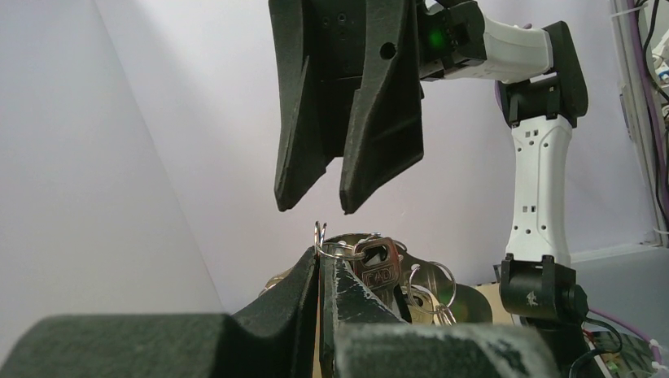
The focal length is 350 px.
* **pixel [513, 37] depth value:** 15 in
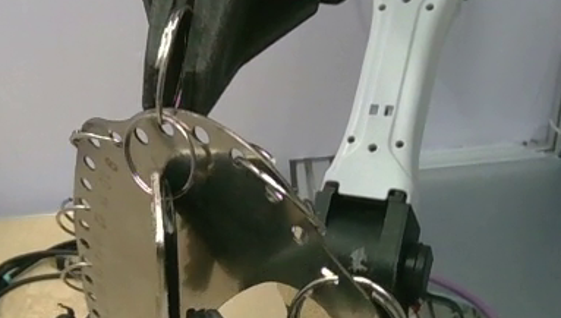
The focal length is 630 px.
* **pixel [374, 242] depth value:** 17 in
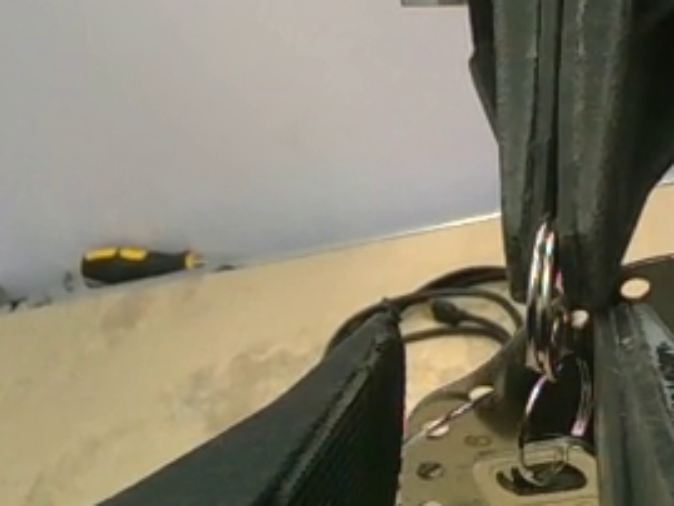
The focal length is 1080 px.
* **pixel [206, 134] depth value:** 36 in
